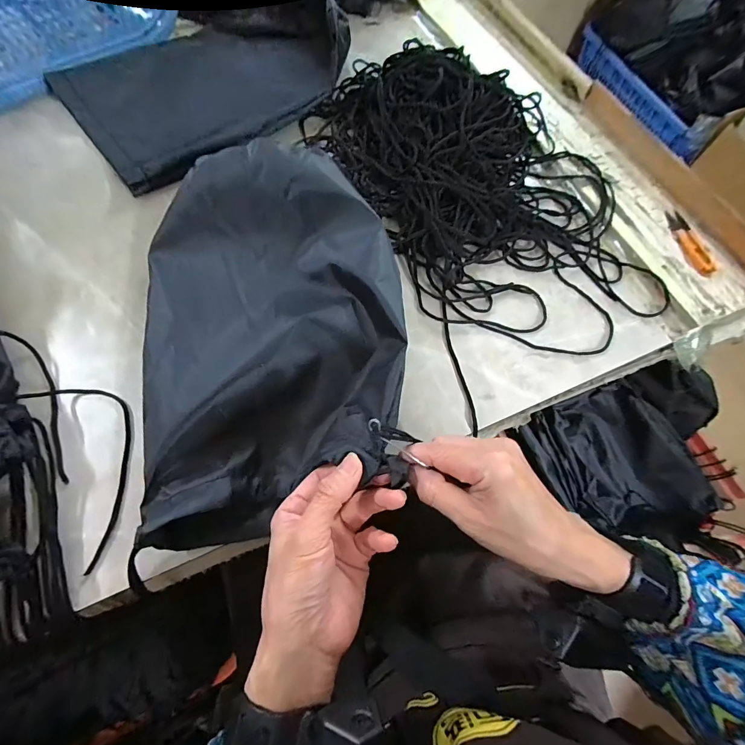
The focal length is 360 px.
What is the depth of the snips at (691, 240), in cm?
45.6
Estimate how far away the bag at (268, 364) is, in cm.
34.2
